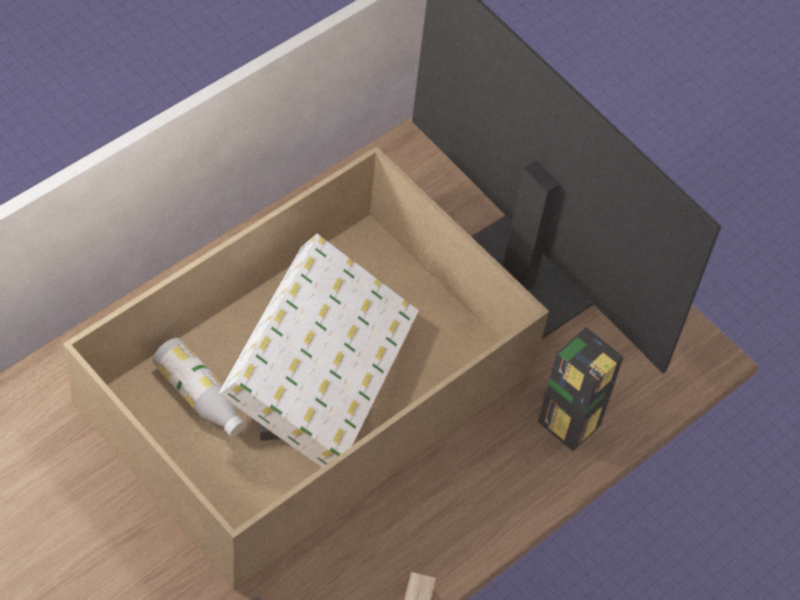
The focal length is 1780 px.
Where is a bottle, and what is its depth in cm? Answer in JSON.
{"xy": [197, 385], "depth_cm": 268.9}
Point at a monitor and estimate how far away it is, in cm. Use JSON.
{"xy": [560, 182], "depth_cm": 267.1}
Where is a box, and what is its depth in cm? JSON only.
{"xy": [579, 388], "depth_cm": 260.8}
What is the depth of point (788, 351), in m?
3.872
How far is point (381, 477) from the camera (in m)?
2.672
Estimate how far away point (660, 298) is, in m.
2.610
